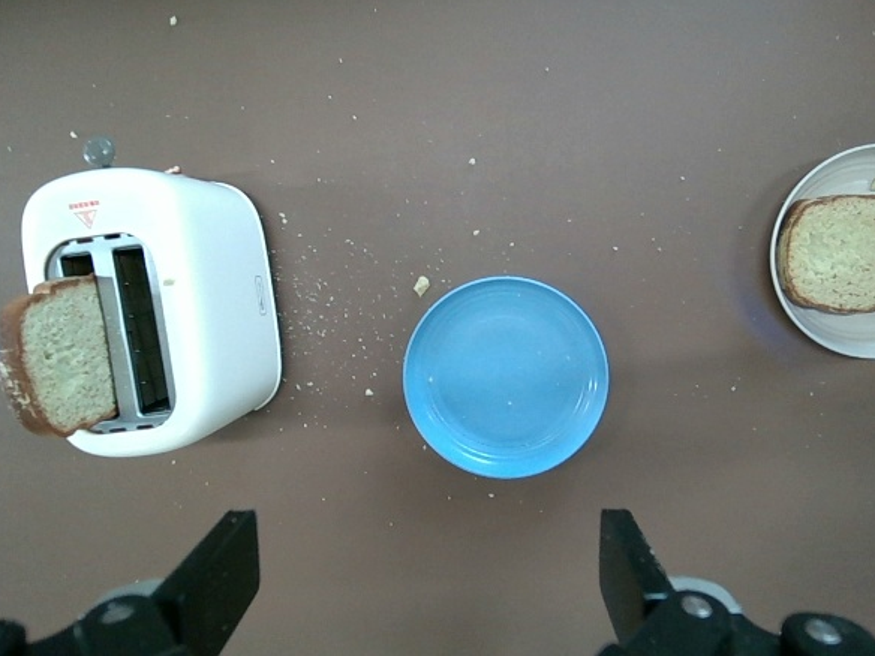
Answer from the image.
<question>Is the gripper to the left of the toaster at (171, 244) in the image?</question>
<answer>No</answer>
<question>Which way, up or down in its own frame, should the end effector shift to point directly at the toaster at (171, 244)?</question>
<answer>Up</answer>
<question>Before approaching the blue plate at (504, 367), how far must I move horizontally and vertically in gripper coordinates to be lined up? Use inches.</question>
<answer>Right by 1.8 inches, then down by 1.5 inches</answer>
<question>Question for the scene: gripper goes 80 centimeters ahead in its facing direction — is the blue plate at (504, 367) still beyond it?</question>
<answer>No</answer>
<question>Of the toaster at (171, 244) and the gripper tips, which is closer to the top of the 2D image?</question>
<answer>The toaster at (171, 244)</answer>
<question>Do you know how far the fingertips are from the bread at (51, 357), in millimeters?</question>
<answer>351 millimeters</answer>
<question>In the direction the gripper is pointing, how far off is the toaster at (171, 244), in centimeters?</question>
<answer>27.0 centimeters</answer>
